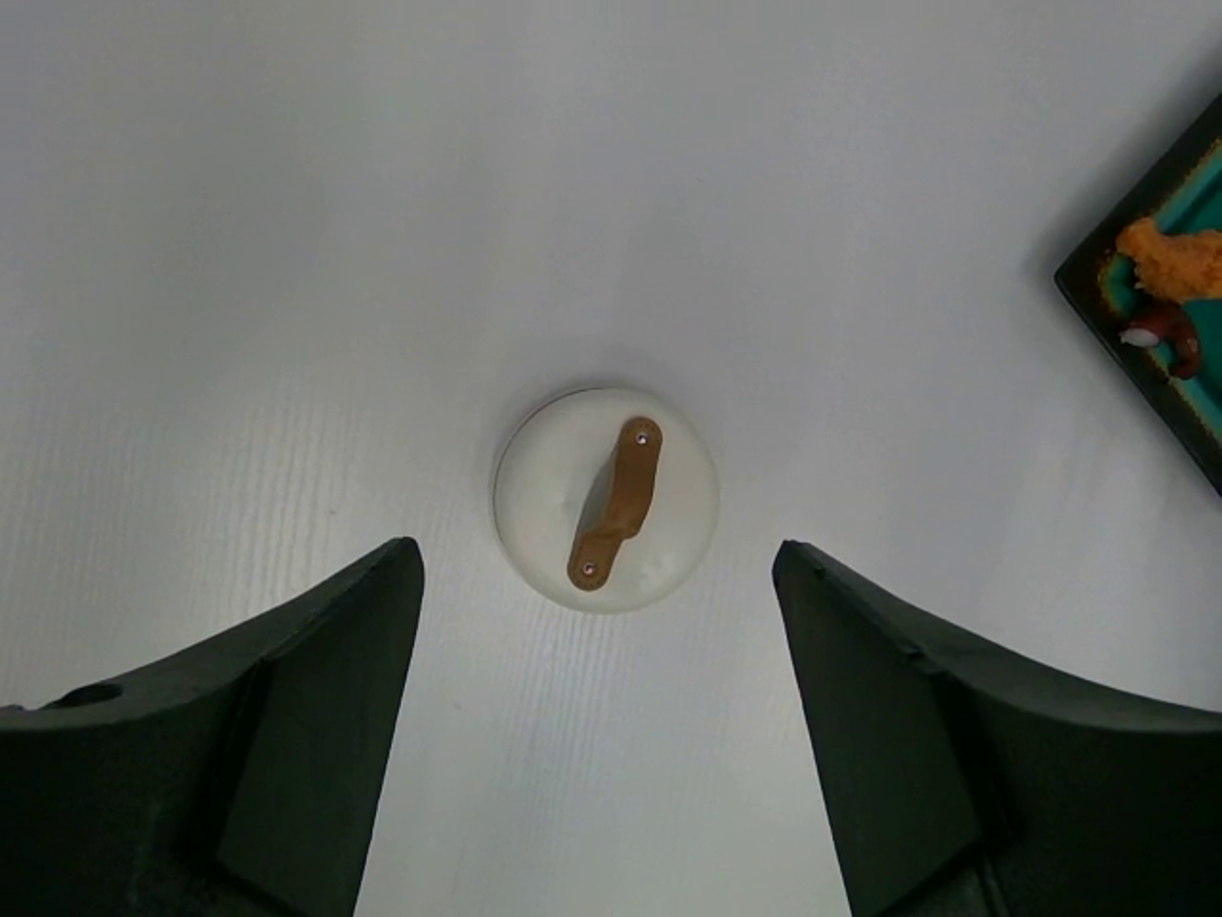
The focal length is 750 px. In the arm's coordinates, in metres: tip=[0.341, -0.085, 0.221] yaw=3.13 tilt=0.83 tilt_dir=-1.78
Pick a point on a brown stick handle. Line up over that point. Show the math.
Brown stick handle: at (638, 447)
Spot straight below the gripper: (518, 483)
Error right in the image: about 0.053 m
Error up in the image: about 0.018 m
Image right, in the arm's axes = (cos(yaw), sin(yaw)) = (cos(3.13), sin(3.13)) = (-1.000, 0.012)
Image up, in the arm's axes = (-sin(yaw), cos(yaw)) = (-0.012, -1.000)
Move = error right * image right + error up * image up = 0.053 * (-1.000, 0.012) + 0.018 * (-0.012, -1.000) = (-0.053, -0.017) m
New position = tip + move = (0.341, -0.085) + (-0.053, -0.017) = (0.288, -0.102) m
Length of the move = sqrt((-0.053)^2 + (-0.017)^2) = 0.056 m
Lined up to begin with (within 0.02 m)? 0.056 >= 0.02, so no
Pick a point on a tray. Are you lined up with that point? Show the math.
Tray: at (1177, 191)
Spot straight below the gripper: (518, 483)
Error right in the image: about 0.353 m
Error up in the image: about 0.159 m
Image right, in the arm's axes = (cos(yaw), sin(yaw)) = (cos(3.13), sin(3.13)) = (-1.000, 0.012)
Image up, in the arm's axes = (-sin(yaw), cos(yaw)) = (-0.012, -1.000)
Move = error right * image right + error up * image up = 0.353 * (-1.000, 0.012) + 0.159 * (-0.012, -1.000) = (-0.355, -0.155) m
New position = tip + move = (0.341, -0.085) + (-0.355, -0.155) = (-0.014, -0.240) m
Length of the move = sqrt((-0.355)^2 + (-0.155)^2) = 0.387 m
Lined up (within 0.02 m)? 0.387 >= 0.02, so no
